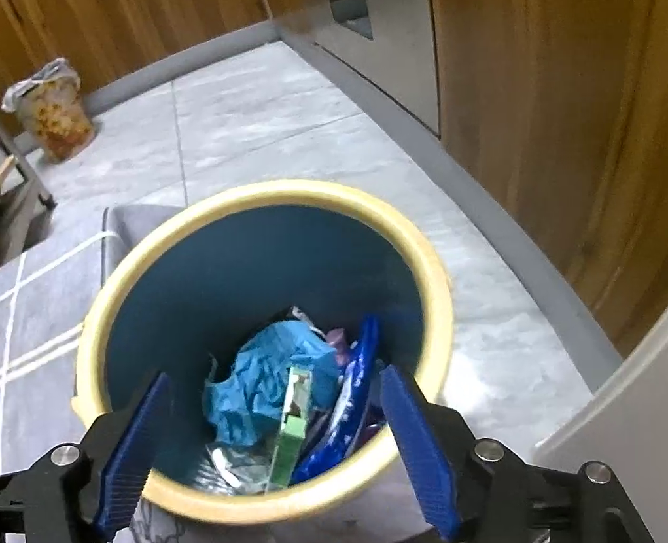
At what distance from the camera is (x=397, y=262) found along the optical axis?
0.284 metres

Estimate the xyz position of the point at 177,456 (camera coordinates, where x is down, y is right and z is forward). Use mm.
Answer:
(159, -128, 296)

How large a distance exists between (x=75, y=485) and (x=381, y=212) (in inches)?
10.06

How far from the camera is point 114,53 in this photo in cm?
113.2

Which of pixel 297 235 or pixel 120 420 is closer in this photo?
pixel 120 420

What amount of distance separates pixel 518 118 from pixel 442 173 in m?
0.266

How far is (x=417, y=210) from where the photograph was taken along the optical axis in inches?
26.05

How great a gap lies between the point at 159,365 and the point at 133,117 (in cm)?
114.4

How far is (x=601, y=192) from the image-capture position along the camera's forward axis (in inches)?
12.17

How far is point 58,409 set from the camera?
0.253 m

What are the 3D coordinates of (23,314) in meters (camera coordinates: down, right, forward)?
(0.046, -0.325, 0.330)

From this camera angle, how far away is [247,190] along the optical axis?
328 mm

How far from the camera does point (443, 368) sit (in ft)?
0.671

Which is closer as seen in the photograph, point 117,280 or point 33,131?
point 117,280

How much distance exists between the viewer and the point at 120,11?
1.032 meters

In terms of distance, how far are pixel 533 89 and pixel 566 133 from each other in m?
0.057

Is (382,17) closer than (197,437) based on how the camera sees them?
No

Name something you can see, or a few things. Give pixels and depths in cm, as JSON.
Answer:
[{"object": "patterned bag", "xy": [56, 116], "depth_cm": 96.2}, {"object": "blue wrapper", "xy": [354, 397], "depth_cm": 32.7}, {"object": "crumpled blue glove", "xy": [259, 384], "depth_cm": 37.6}]
